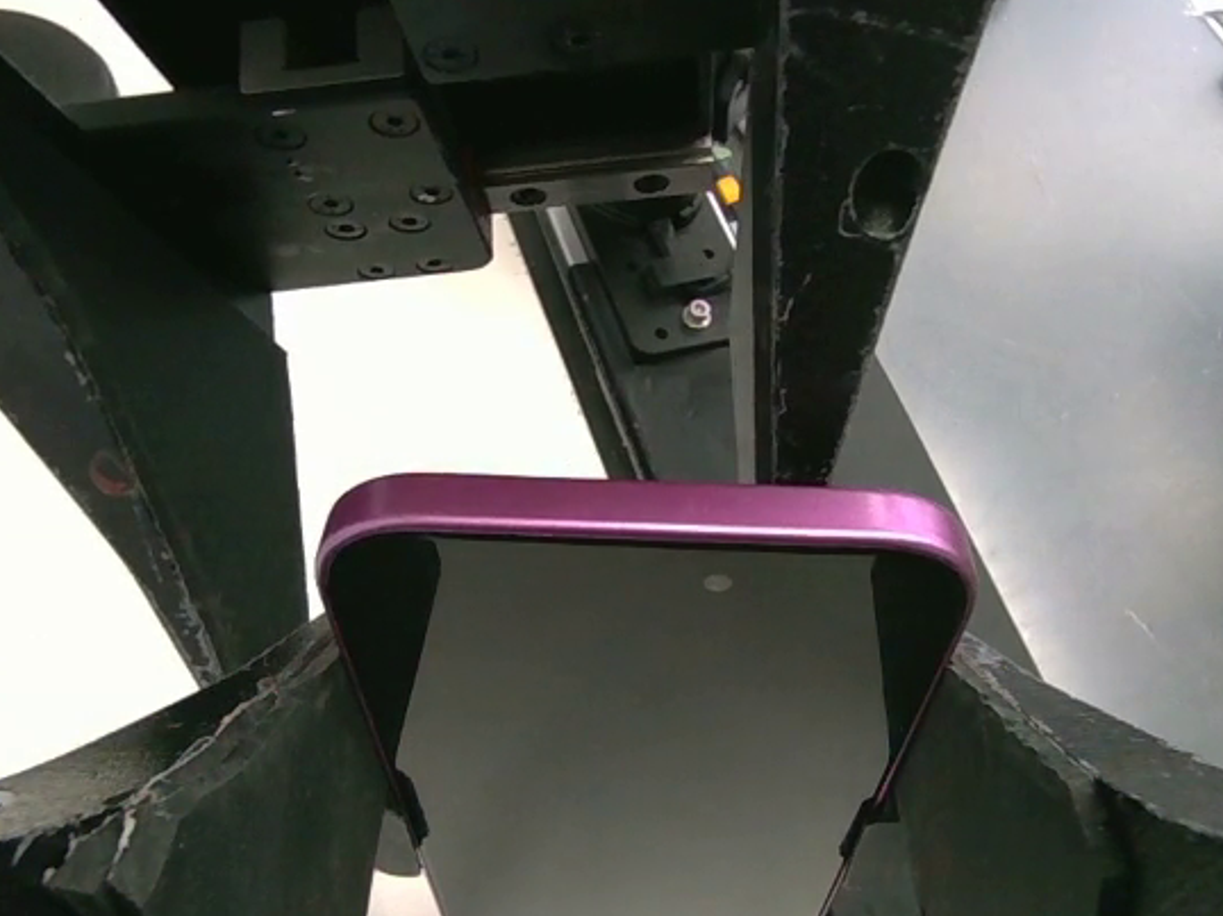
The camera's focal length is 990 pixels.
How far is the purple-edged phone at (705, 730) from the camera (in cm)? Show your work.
Actual size ≈ 6.6 cm
Edge pixels: (370, 720), (907, 737)
Size in the image = sqrt((907 - 370)^2 + (737 - 720)^2) = 537 px
Distance = focal length * actual size / size in the image = 990 * 6.6 / 537 = 12.2 cm
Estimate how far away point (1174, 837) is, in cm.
6.5
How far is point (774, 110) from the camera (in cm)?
9.7
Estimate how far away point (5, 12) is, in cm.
45.8
